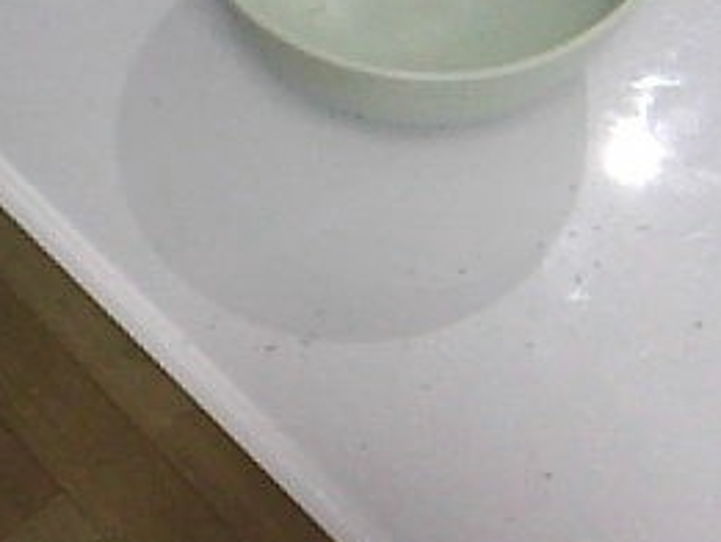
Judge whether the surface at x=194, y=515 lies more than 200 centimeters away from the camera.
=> no
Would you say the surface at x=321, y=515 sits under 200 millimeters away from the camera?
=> no
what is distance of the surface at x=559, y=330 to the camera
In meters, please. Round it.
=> 0.37 meters
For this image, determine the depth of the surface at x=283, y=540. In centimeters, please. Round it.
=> 112 centimeters
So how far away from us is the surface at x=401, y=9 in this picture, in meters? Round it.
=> 0.40 meters
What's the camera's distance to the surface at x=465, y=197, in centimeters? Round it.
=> 39 centimeters
